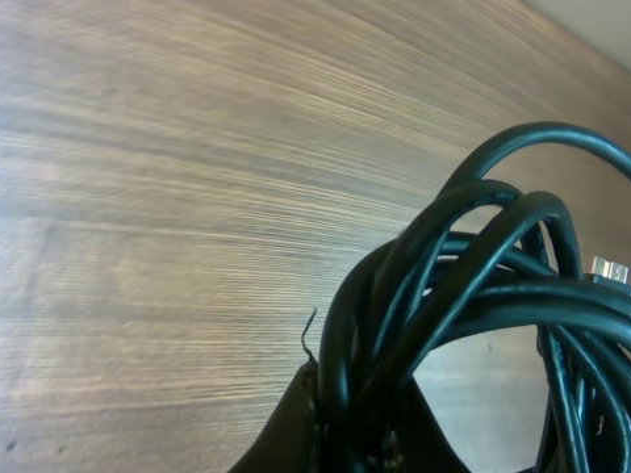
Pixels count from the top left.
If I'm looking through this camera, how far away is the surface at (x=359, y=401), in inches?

3.2 inches.

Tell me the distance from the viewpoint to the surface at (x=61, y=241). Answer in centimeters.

24.7 centimeters.

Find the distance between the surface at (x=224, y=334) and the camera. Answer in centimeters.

28.8 centimeters.

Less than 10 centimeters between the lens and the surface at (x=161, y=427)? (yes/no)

No.

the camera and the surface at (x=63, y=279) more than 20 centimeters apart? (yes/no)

Yes.

